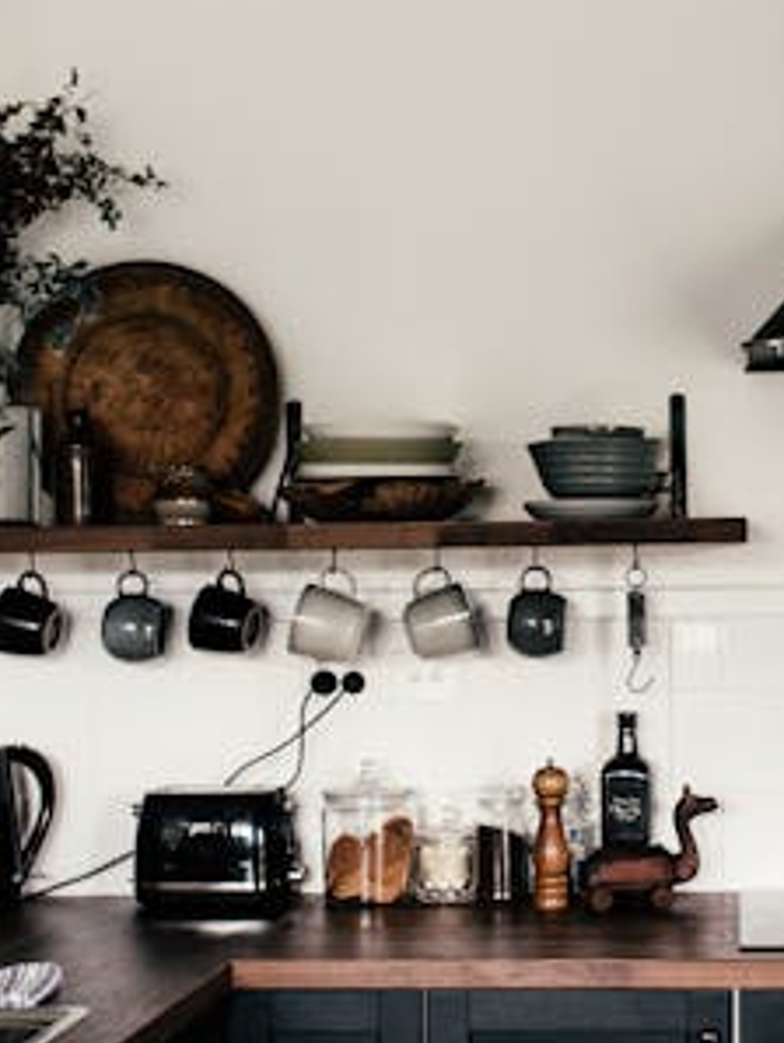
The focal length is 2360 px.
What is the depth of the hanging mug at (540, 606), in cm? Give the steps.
Opposite edges: (537, 565), (534, 659)
Actual size ≈ 15.1 cm
Apparent size = √((537 − 534)² + (659 − 565)²) = 94 px
Depth = focal length × actual size ÷ apparent size = 2360 × 15.1 ÷ 94 = 379.1 cm
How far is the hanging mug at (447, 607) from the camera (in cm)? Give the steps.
Opposite edges: (439, 565), (438, 659)
Actual size ≈ 15.1 cm
Apparent size = √((439 − 438)² + (659 − 565)²) = 94 px
Depth = focal length × actual size ÷ apparent size = 2360 × 15.1 ÷ 94 = 379.1 cm
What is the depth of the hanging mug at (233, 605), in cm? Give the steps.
Opposite edges: (228, 566), (228, 655)
Actual size ≈ 14.4 cm
Apparent size = 655 − 566 = 89 px
Depth = focal length × actual size ÷ apparent size = 2360 × 14.4 ÷ 89 = 381.8 cm
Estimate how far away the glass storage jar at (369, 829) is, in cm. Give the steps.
Opposite edges: (369, 766), (372, 908)
Actual size ≈ 22.5 cm
Apparent size = √((372 − 369)² + (908 − 766)²) = 142 px
Depth = focal length × actual size ÷ apparent size = 2360 × 22.5 ÷ 142 = 373.9 cm
